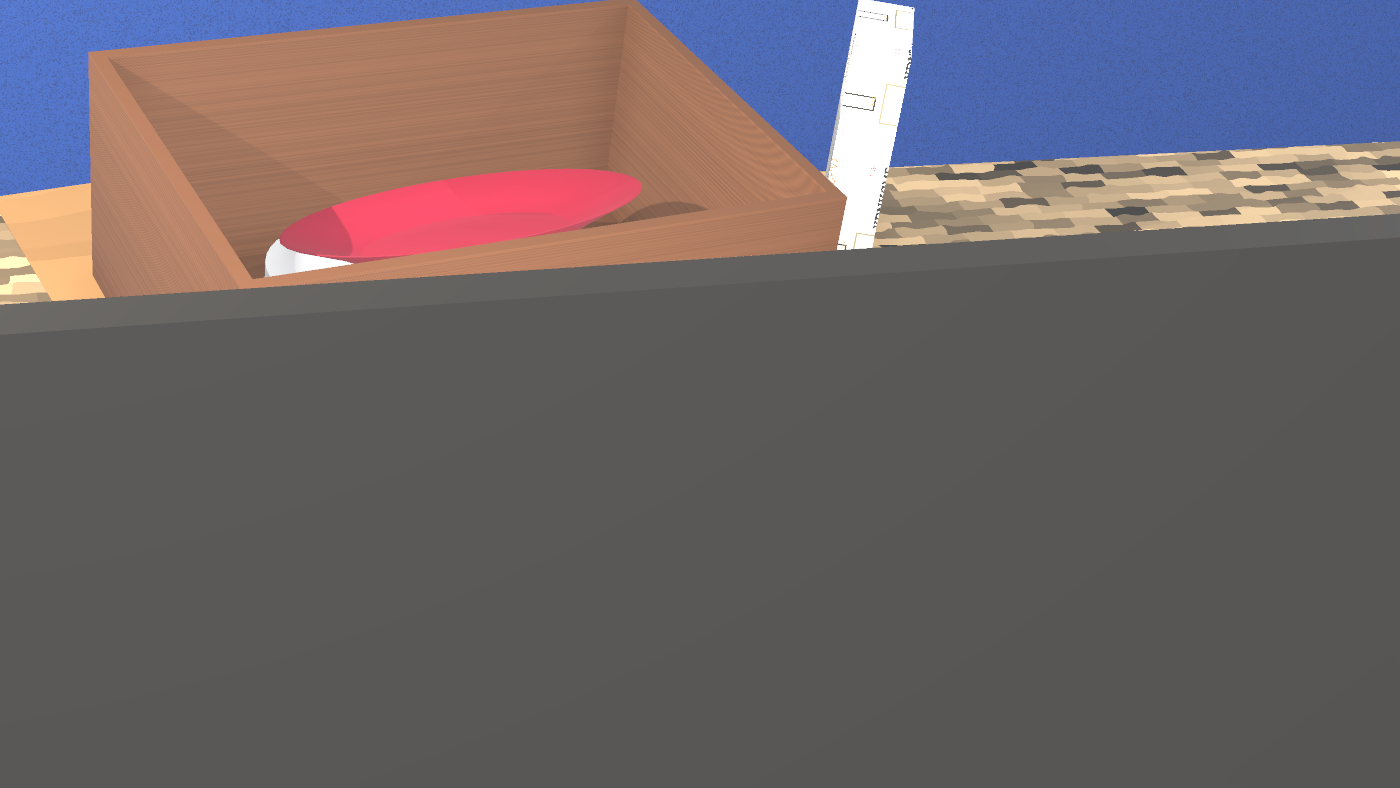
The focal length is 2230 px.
Work out how far the point at (x=169, y=120) is from the camera's viewpoint.
Options: 3.32 metres | 1.49 metres | 2.22 metres
1.49 metres
Please determine how far apart the box at (x=869, y=115) and the plate at (x=460, y=213) are.
Options: 0.15 metres | 0.08 metres | 0.30 metres
0.30 metres
Do you think the point at (x=132, y=49) or the point at (x=1245, y=335) is closer to the camera?
Options: the point at (x=132, y=49) | the point at (x=1245, y=335)
the point at (x=1245, y=335)
Find the depth of the plate at (x=460, y=213).
Options: 3.12 metres | 1.56 metres
1.56 metres
Where along the depth axis is the point at (x=1381, y=68), counting from the camera?
Options: 2.36 metres | 5.07 metres
2.36 metres
The point at (x=507, y=186) or the point at (x=575, y=238), farther from camera?
Options: the point at (x=507, y=186) | the point at (x=575, y=238)
the point at (x=507, y=186)
Please report the distance between the lens and the box at (x=869, y=115).
Options: 0.74 metres | 1.61 metres | 0.34 metres
1.61 metres
